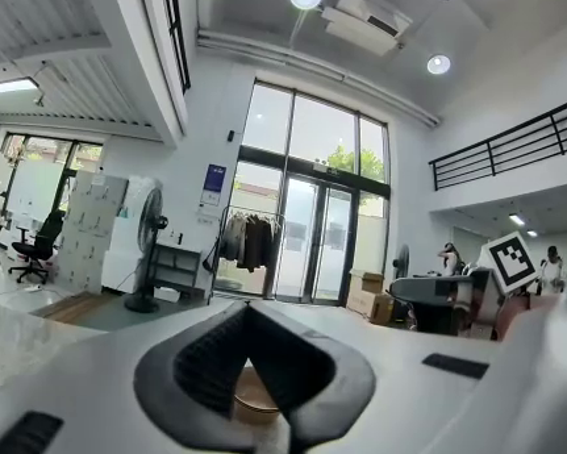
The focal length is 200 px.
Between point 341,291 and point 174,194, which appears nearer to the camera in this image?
point 174,194

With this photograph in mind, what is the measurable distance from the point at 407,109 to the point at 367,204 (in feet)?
9.537

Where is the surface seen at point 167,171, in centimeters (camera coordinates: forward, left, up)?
(287.5, 191.9, 91.4)

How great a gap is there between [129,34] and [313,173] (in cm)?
366.0

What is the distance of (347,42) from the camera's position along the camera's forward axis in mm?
3525

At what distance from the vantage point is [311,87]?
3978mm

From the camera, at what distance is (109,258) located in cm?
207.9

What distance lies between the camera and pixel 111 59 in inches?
47.61

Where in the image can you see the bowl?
[253,392]

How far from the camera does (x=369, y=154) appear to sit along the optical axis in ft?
15.183

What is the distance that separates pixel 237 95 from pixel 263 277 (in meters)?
3.598

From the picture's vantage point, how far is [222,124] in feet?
10.646

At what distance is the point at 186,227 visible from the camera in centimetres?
293.3

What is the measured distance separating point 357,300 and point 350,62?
17.626ft

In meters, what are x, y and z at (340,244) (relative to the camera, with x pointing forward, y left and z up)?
(4.203, -1.183, -0.363)

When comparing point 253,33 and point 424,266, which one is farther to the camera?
point 424,266

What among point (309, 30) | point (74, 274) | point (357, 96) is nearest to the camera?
point (74, 274)

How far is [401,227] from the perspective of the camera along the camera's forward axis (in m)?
4.339
